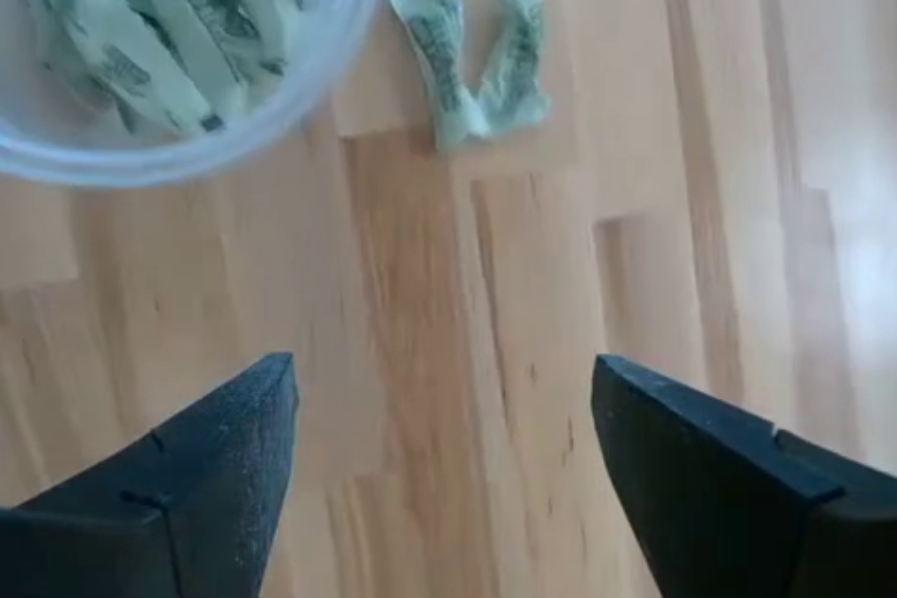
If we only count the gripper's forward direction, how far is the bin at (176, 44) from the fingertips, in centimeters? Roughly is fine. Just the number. 8
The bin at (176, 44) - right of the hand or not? No
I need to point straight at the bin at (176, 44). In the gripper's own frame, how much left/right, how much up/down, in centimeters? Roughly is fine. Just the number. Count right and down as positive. -7, -6
